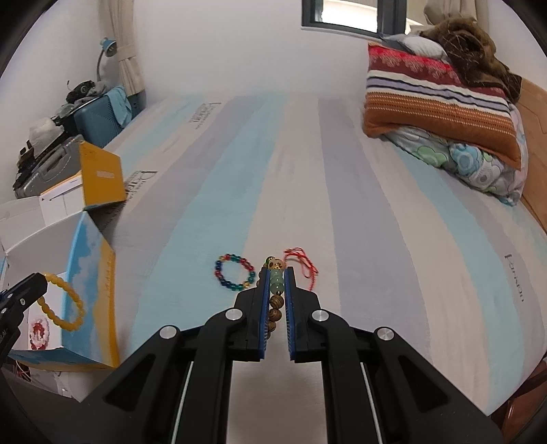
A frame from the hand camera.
Report the depth value at pixel x=420, y=113. A rough figure will do. 53 cm
Can you tell how far pixel x=375, y=257 is from the camera? A rough figure will do. 33 cm
From the camera's point of view, is pixel x=173, y=275 or pixel x=317, y=125 farther away? pixel x=317, y=125
Is pixel x=137, y=139 out past 100 cm from the camera? Return a boolean. false
How long would a straight line from pixel x=402, y=130 to pixel x=317, y=125 be? A rough figure will do. 33 cm
Range to pixel x=402, y=130? A rough figure will do. 63 cm
